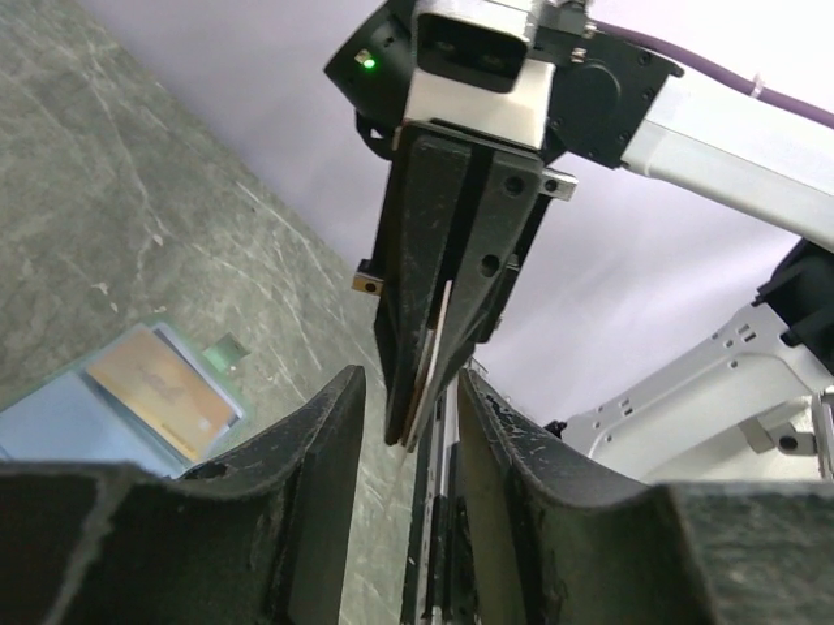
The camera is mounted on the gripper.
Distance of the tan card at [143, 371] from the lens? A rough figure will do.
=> Around 33 centimetres.
